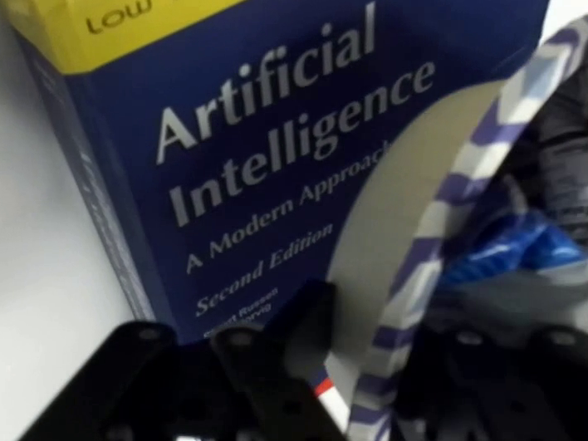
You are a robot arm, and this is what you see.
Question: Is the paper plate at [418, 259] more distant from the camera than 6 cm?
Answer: yes

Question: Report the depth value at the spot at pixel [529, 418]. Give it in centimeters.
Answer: 9.9 cm

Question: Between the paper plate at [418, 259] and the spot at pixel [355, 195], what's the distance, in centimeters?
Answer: 11.6 cm

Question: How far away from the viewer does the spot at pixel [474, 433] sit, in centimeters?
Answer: 10.9 cm

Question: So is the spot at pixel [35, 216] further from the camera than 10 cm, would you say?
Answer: yes

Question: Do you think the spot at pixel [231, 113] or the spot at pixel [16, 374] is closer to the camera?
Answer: the spot at pixel [231, 113]

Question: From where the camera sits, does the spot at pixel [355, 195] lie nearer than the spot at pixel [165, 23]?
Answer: no

